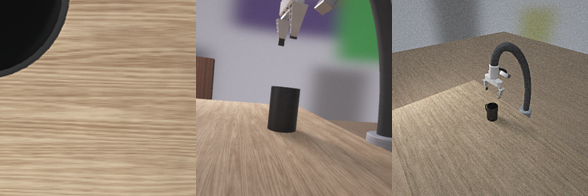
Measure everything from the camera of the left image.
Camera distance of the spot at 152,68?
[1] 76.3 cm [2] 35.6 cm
2
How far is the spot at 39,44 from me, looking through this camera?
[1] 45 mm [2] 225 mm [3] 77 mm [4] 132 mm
2
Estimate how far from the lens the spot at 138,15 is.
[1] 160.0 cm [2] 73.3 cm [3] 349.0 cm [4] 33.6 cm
4
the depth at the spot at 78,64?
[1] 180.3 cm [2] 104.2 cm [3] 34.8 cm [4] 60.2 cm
3
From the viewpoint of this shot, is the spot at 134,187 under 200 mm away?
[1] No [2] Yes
1
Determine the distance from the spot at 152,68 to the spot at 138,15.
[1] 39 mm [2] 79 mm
1
